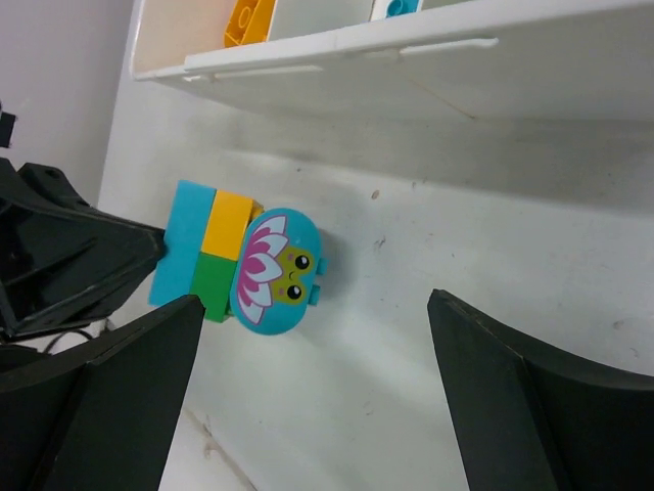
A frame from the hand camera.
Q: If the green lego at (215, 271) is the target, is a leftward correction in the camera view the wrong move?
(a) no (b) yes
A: (a) no
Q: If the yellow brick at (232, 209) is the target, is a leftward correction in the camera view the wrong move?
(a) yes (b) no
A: (b) no
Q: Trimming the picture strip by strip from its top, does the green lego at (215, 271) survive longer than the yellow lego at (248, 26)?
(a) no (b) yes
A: (b) yes
